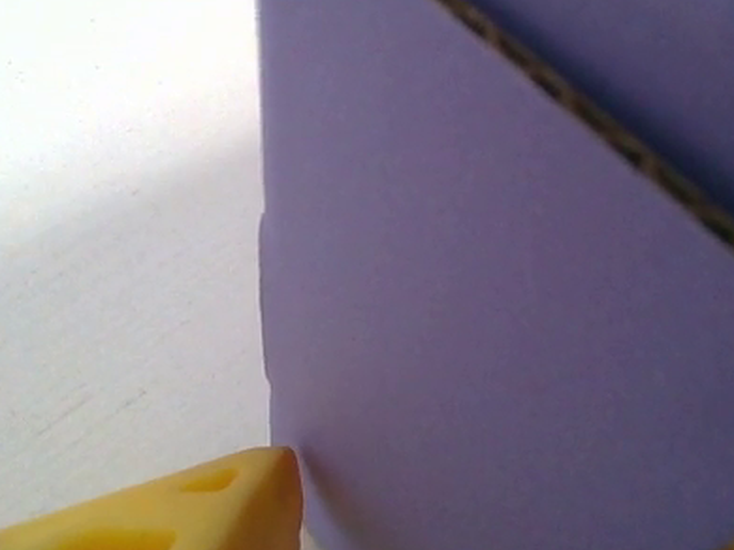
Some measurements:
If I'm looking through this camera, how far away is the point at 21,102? It's roughly 6.8 inches from the lens.
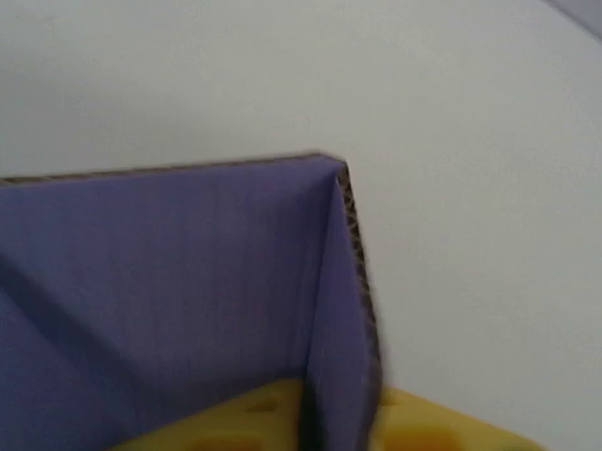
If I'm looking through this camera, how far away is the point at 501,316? It's roughly 11.7 inches from the lens.
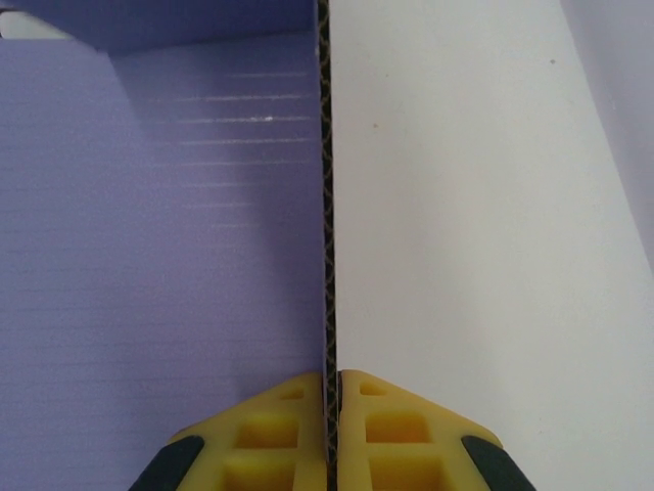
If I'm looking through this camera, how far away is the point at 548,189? It's roughly 13.6 inches from the lens.
